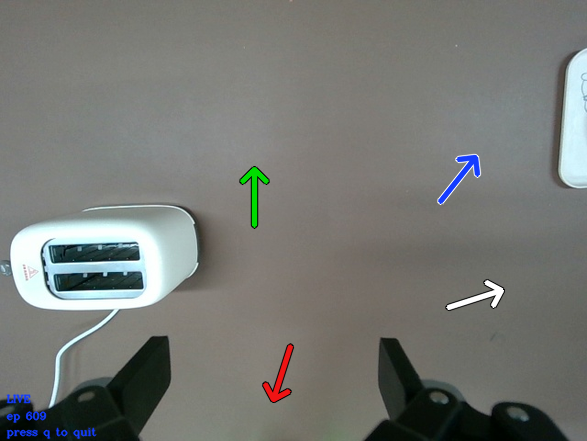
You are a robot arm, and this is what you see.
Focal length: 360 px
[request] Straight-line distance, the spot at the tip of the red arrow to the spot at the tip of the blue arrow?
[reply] About 23.0 inches
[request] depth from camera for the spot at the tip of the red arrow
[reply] About 27.3 inches
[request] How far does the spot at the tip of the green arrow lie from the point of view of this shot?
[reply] About 24.4 inches
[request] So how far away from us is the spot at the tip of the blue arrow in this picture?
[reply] About 23.7 inches
